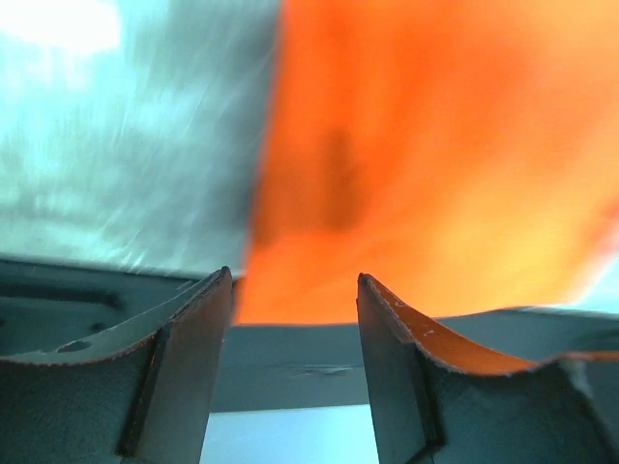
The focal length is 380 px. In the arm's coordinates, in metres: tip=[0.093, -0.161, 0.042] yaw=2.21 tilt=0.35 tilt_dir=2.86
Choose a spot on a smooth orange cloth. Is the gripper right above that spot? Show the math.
Smooth orange cloth: pixel (441, 157)
Going straight down, the gripper lands at: (274, 224)
Gap right in the picture ≈ 0.080 m
Gap up in the picture ≈ 0.026 m
Picture right, in the arm's axes = (cos(yaw), sin(yaw)) = (cos(2.21), sin(2.21)) = (-0.597, 0.803)
Picture up, in the arm's axes = (-sin(yaw), cos(yaw)) = (-0.803, -0.597)
Move = gap right × picture right + gap up × picture up = 0.080 × (-0.597, 0.803) + 0.026 × (-0.803, -0.597) = (-0.069, 0.049) m
Target = tip + move = (0.093, -0.161) + (-0.069, 0.049) = (0.024, -0.112) m
Length of the move = √((-0.069)² + 0.049²) = 0.085 m
Lined up (within 0.02 m)? 0.085 ≥ 0.02, so no
